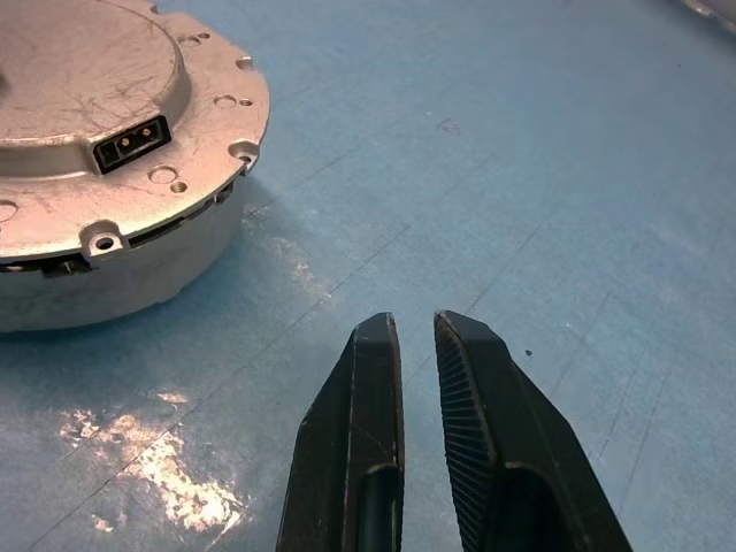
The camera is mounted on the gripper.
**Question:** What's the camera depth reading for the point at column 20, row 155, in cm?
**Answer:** 8.8 centimetres

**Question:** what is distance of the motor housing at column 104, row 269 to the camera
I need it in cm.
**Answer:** 9.8 centimetres

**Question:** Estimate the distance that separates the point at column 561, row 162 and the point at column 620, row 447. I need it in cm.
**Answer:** 13.4 centimetres

